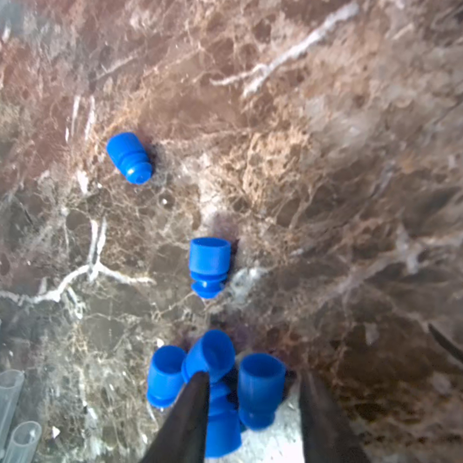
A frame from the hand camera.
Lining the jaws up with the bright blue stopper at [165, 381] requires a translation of 1.4 inches to the left and 0.6 inches down.
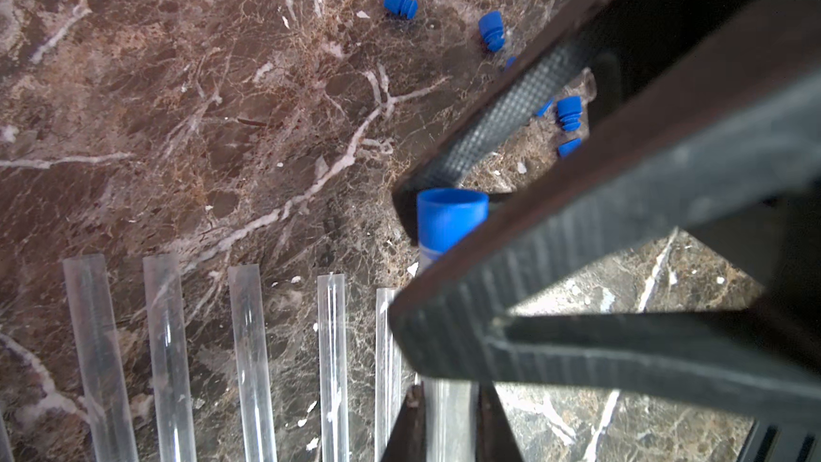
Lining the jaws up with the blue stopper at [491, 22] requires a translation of 1.3 inches to the right and 4.0 inches up.
